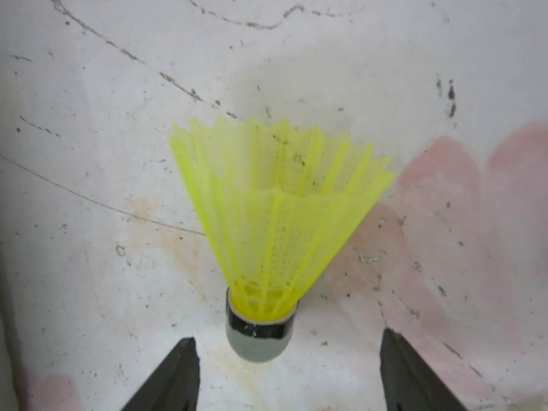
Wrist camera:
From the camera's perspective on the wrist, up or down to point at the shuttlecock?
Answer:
up
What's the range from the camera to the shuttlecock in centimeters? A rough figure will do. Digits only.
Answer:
12
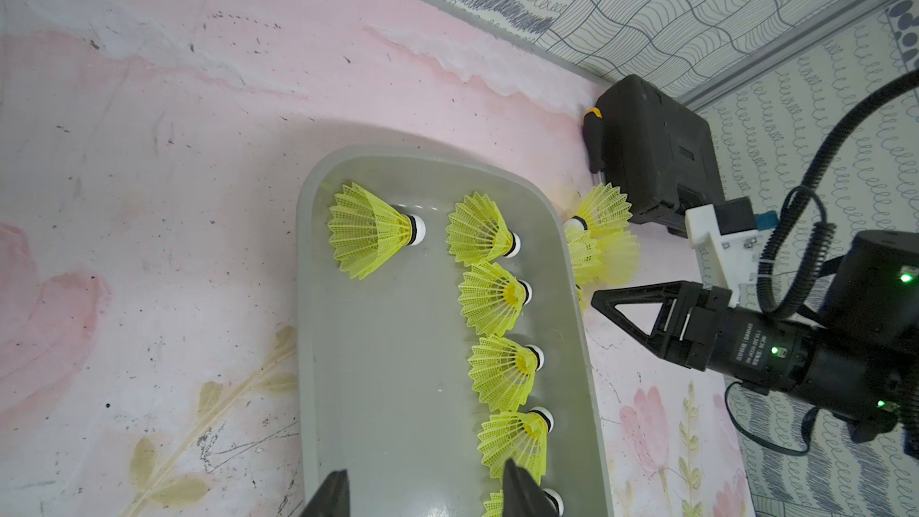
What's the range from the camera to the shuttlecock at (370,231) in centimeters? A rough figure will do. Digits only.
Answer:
26
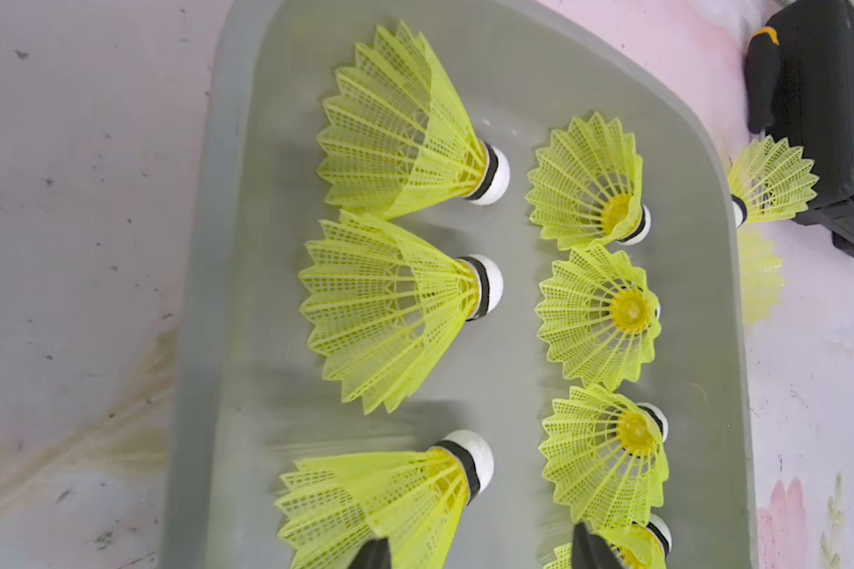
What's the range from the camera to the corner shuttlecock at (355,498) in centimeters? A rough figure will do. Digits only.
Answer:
16
